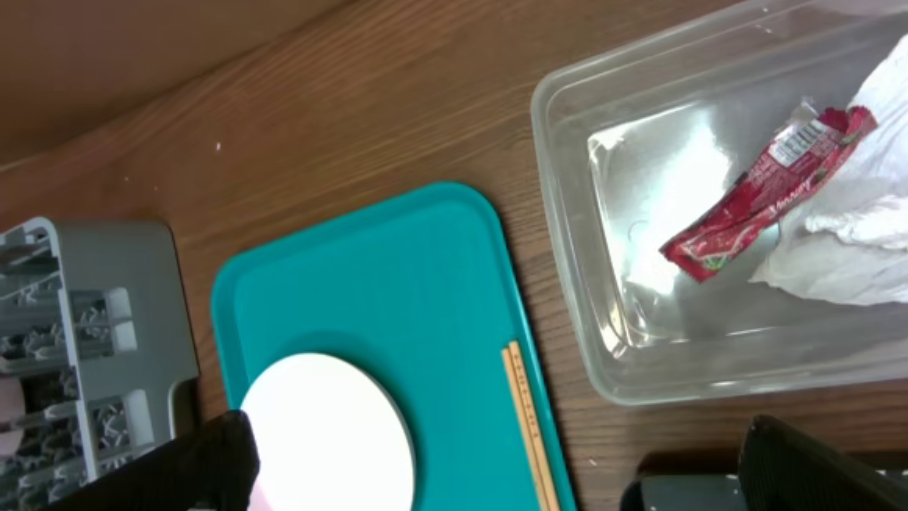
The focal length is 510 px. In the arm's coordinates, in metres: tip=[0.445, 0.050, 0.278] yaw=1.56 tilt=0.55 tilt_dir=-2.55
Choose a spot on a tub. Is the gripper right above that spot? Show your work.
Tub: at (579, 288)
Going straight down, the gripper lands at: (627, 309)
Offset right in the image ≈ -0.018 m
Offset up in the image ≈ 0.019 m
Image right, in the arm's axes = (cos(yaw), sin(yaw)) = (cos(1.56), sin(1.56)) = (0.011, 1.000)
Image up, in the arm's axes = (-sin(yaw), cos(yaw)) = (-1.000, 0.011)
Move = offset right × image right + offset up × image up = -0.018 × (0.011, 1.000) + 0.019 × (-1.000, 0.011) = (-0.019, -0.018) m
Goal = tip + move = (0.445, 0.050) + (-0.019, -0.018) = (0.426, 0.032) m
Distance to move = √((-0.019)² + (-0.018)²) = 0.026 m
Lined up (within 0.02 m)? 0.026 ≥ 0.02, so no
